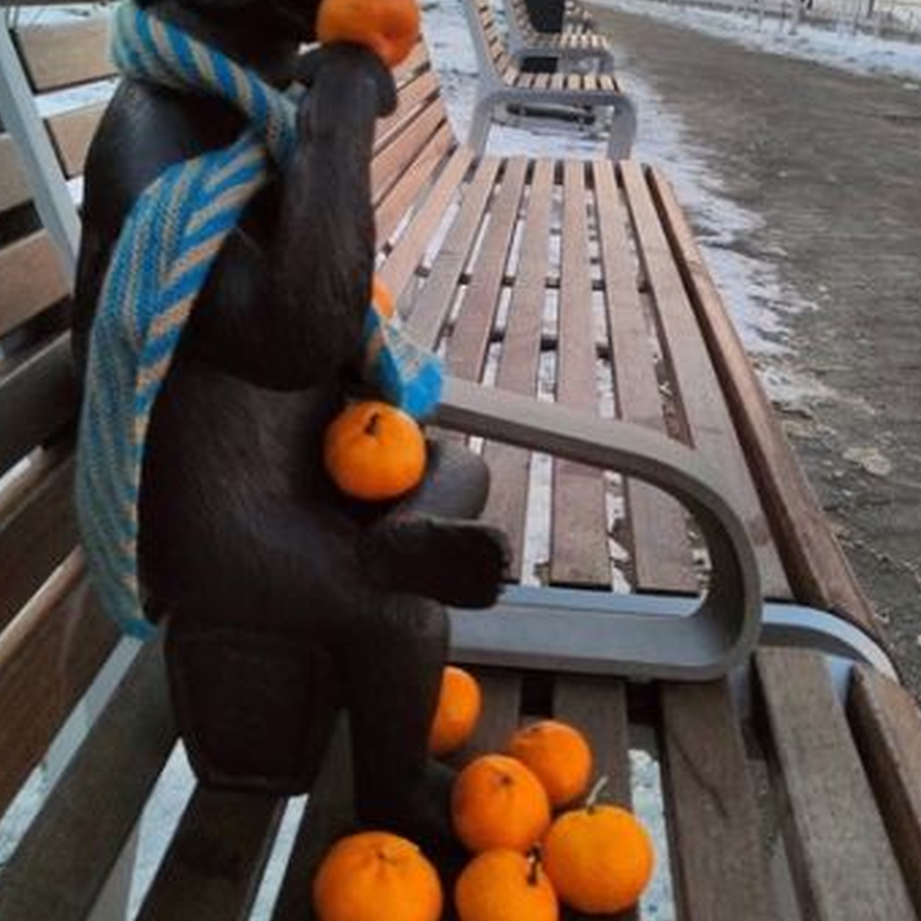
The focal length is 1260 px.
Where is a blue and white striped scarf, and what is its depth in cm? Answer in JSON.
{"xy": [175, 286], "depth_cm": 67.5}
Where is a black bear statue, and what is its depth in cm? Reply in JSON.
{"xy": [270, 349], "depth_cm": 69.4}
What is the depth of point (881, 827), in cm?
81.3
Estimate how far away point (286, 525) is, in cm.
73.9
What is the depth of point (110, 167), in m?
0.723
